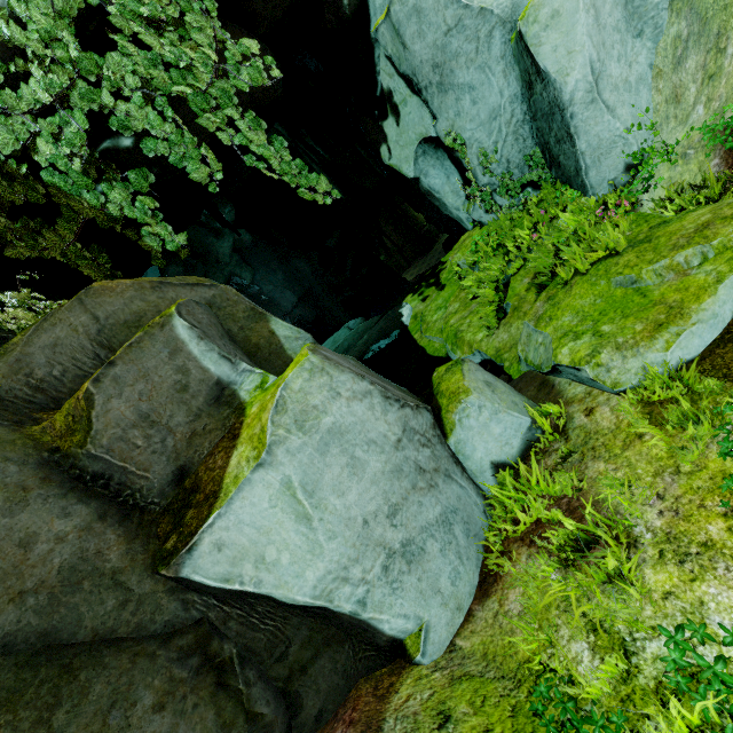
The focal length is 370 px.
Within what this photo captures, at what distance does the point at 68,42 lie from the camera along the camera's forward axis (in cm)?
355

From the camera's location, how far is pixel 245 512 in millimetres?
2426

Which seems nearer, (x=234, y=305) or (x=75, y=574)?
(x=75, y=574)

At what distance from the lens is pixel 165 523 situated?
263 centimetres

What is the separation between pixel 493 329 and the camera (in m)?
6.36

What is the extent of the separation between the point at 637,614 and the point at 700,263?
10.3 feet

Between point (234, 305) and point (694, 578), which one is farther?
point (234, 305)

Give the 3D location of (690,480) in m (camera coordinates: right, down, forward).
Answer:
(2.34, 0.82, 2.65)

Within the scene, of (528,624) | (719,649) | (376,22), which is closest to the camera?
(719,649)

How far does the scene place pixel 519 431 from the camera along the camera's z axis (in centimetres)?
394

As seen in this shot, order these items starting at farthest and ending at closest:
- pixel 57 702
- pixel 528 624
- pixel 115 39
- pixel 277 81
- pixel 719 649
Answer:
pixel 277 81 > pixel 115 39 > pixel 528 624 > pixel 719 649 > pixel 57 702

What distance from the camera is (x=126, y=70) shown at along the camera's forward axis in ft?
12.8

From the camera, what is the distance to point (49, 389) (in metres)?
3.32

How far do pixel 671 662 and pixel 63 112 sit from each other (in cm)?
668

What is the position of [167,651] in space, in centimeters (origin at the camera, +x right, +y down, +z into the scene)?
(-126, 181, 233)

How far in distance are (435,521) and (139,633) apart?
2222 millimetres

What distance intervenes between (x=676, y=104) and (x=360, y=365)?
5.80 meters

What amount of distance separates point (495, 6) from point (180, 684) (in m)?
8.29

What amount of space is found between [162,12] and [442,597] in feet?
20.7

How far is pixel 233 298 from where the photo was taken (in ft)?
14.3

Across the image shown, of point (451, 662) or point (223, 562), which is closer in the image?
point (223, 562)

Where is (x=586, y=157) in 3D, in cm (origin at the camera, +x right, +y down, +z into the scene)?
(343, -325, 571)

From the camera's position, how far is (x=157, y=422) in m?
2.83
